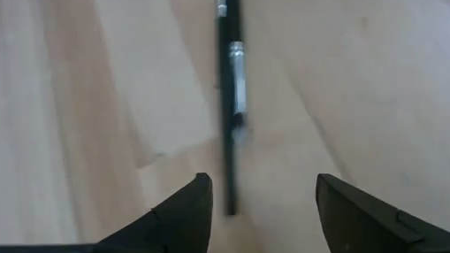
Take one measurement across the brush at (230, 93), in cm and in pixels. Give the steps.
Real span ≈ 1.3 cm
Opposite edges: (221, 94), (246, 93)
Apparent span = sqrt((246 - 221)^2 + (94 - 93)^2) = 25 px
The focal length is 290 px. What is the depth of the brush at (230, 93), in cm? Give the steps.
Depth = focal length * real span / apparent span = 290 * 1.3 / 25 = 15.1 cm
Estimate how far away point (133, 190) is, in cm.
13.6
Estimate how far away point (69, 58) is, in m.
0.168
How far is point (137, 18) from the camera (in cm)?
17.1
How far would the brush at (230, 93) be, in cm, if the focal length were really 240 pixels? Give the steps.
Depth = focal length * real span / apparent span = 240 * 1.3 / 25 = 12.5 cm
